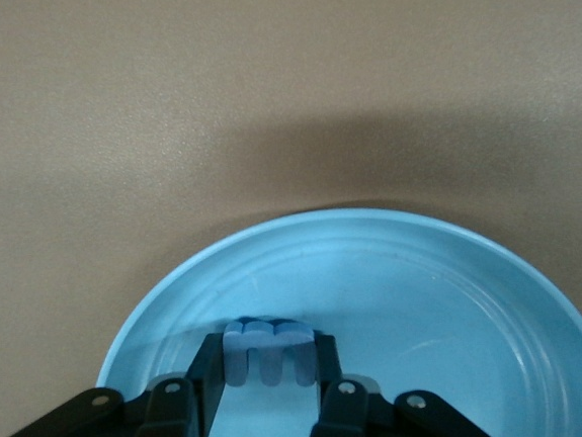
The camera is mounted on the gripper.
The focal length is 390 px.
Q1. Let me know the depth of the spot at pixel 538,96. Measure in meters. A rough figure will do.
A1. 0.15

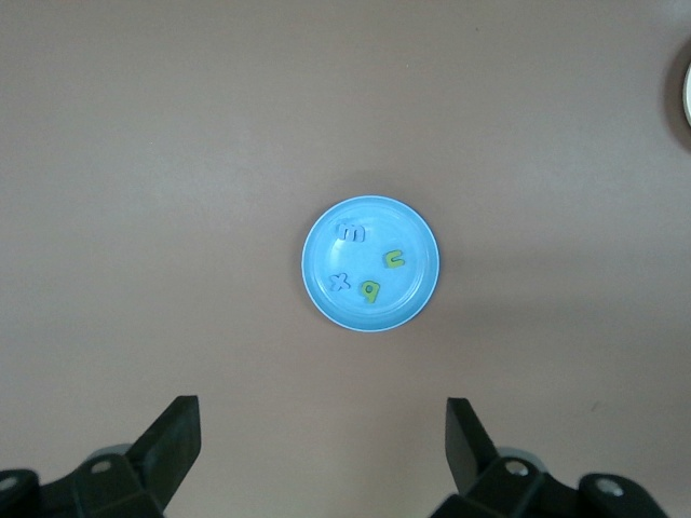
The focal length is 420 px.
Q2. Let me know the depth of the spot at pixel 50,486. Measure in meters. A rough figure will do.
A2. 0.11

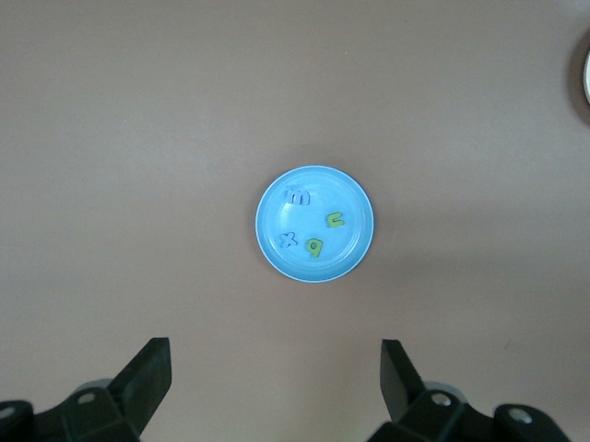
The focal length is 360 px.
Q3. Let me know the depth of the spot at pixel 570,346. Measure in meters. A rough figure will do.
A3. 0.66

